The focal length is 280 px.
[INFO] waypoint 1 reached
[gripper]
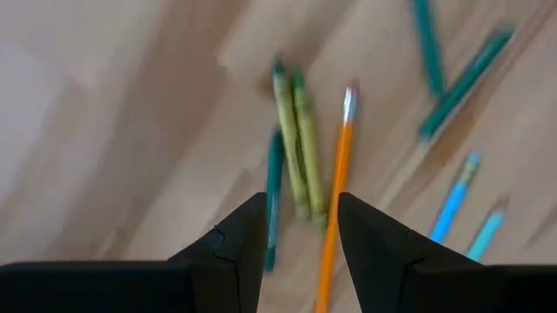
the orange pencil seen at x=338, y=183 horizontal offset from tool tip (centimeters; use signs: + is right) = +2.4
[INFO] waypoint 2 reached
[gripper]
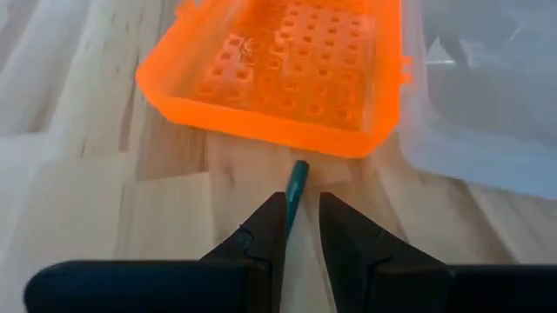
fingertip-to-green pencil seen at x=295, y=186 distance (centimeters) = 2.5
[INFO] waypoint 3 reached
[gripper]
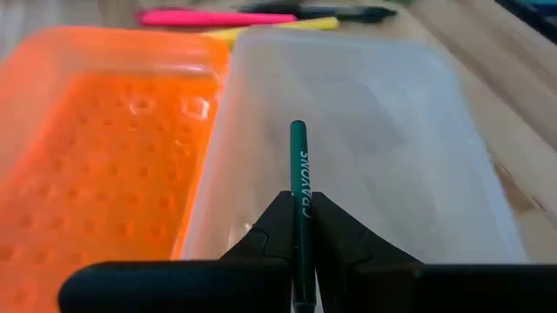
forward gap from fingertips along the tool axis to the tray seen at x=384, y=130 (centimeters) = 9.0
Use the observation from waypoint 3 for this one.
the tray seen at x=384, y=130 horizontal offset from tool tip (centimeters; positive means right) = +6.0
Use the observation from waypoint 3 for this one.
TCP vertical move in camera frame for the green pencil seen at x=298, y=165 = up
